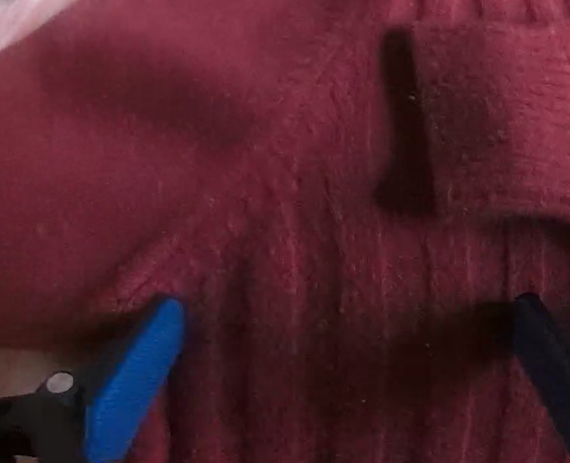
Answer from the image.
Query: In this image, is the dark red knitted sweater located at (280, 143) over 8 cm away from the camera? Write 1 for yes and 0 for no.
Result: 1
Query: Not the pixel distance, the real one: how far is the dark red knitted sweater located at (280, 143) from the spot at pixel (339, 71)?
Result: 3.3 cm.
Query: How far do you reckon the spot at pixel (205, 135) is from the spot at pixel (123, 109)?
Result: 3.7 cm.
Query: Depth check: which is nearer the camera, the spot at pixel (339, 71) or the spot at pixel (527, 456)?
Result: The spot at pixel (527, 456).
Query: When you look at this picture and think about how far things are from the camera, which would you say is nearer, the spot at pixel (123, 109) or the spot at pixel (232, 355)?
Result: The spot at pixel (232, 355).
Query: Report the depth value at the spot at pixel (360, 270).
Result: 10.7 cm.
Query: Need depth of the spot at pixel (316, 134) from the camera.
Result: 11.8 cm.
